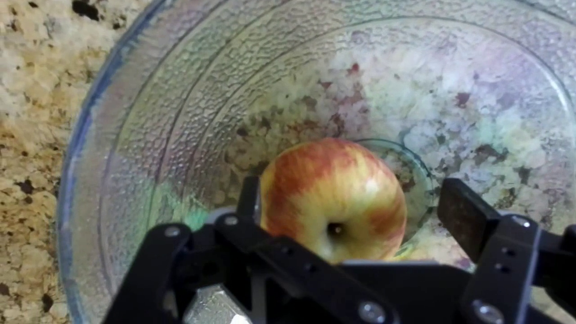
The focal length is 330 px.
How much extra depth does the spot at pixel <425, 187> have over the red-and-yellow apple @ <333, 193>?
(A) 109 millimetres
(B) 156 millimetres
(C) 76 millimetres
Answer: C
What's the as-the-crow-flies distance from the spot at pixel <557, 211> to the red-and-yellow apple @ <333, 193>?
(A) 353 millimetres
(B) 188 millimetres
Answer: B
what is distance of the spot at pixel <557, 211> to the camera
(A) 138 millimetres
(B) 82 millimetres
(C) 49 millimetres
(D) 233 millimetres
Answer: D
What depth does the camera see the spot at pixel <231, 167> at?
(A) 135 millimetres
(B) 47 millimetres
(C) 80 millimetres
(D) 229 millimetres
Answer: D
